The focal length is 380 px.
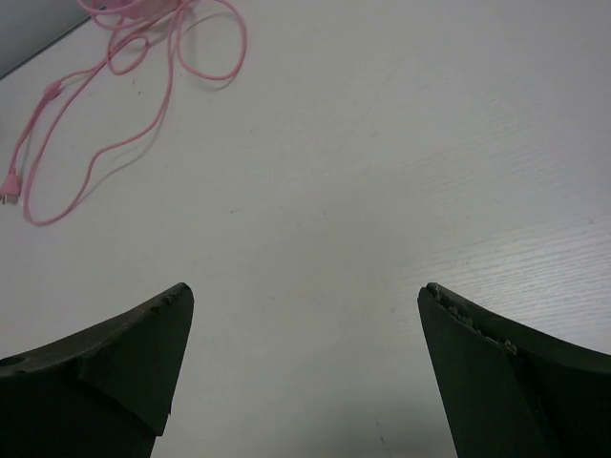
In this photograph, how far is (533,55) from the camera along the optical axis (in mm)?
281

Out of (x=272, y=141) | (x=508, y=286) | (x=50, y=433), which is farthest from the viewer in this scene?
(x=272, y=141)

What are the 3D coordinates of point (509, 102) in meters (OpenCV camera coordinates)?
(0.149, -0.097, 0.279)

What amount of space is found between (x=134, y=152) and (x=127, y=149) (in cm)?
1.5

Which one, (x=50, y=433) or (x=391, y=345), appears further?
(x=391, y=345)

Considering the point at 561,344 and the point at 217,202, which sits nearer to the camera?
the point at 561,344

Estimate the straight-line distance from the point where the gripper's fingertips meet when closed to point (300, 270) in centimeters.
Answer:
16.6

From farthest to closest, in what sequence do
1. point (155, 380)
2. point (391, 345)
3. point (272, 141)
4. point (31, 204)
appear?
point (31, 204)
point (272, 141)
point (391, 345)
point (155, 380)

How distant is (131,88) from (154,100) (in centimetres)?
5.8

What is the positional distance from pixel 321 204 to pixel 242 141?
4.72 inches

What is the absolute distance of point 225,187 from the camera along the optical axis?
0.375 meters

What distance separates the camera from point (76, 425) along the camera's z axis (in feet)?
0.244

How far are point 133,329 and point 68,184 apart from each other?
0.490 metres

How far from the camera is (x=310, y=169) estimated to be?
0.338 metres

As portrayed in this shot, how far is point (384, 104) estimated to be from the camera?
0.324m

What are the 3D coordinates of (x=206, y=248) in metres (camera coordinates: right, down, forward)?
(-0.100, 0.016, 0.364)

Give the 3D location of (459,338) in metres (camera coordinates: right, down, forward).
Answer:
(0.044, 0.031, 0.109)

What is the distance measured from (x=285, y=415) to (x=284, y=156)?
22.2 centimetres

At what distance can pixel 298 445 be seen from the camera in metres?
0.277

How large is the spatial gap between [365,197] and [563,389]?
9.80 inches

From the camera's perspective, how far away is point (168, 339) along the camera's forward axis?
4.78 inches

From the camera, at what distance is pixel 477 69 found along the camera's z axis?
296 millimetres

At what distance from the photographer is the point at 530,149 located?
0.264m

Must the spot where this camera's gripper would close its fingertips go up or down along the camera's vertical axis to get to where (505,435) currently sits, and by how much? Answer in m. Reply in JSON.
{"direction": "down", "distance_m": 0.023}

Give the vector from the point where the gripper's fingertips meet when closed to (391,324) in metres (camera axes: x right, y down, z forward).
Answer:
(0.061, 0.044, 0.123)

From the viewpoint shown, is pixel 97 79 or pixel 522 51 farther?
pixel 97 79

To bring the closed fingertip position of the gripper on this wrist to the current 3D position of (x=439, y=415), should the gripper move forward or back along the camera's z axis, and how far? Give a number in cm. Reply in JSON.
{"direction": "forward", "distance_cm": 9.5}
